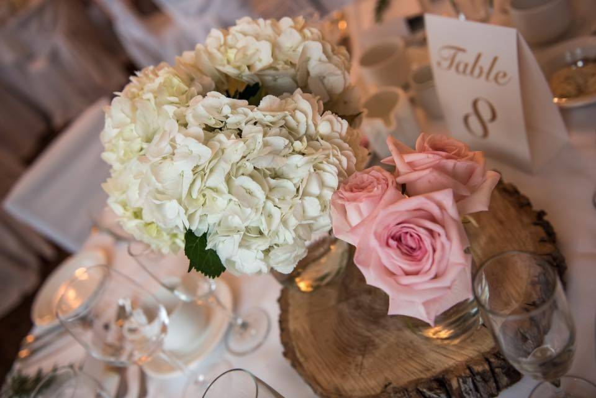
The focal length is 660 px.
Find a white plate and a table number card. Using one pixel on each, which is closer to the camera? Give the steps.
White plate: pixel (192, 333), depth ≈ 79.1 cm
Table number card: pixel (494, 91), depth ≈ 71.1 cm
Depths: 71.1 < 79.1
Closer: table number card
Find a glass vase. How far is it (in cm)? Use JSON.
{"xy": [453, 316], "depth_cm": 61.1}
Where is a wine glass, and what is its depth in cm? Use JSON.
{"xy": [202, 294], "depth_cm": 75.9}
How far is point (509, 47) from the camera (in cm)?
66.2
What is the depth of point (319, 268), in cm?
73.3
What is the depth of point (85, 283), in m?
0.728
